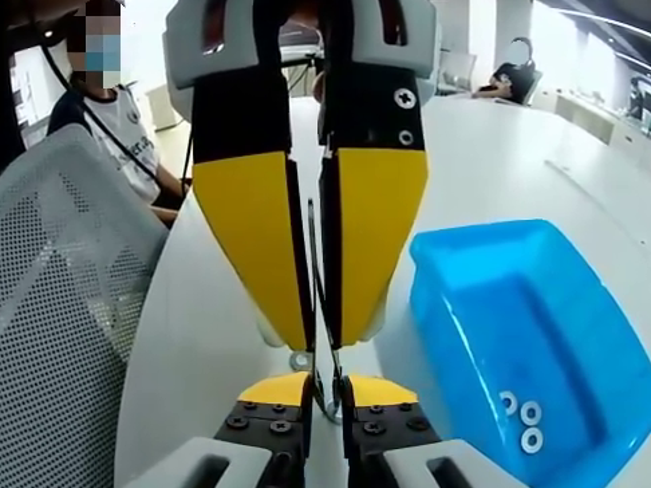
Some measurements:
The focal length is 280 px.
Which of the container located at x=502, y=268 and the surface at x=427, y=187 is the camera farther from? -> The surface at x=427, y=187.
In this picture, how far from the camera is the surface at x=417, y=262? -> 5.8 in.
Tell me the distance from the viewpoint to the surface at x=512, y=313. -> 6.5 in.
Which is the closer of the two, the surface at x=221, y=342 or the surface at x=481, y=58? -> The surface at x=221, y=342.
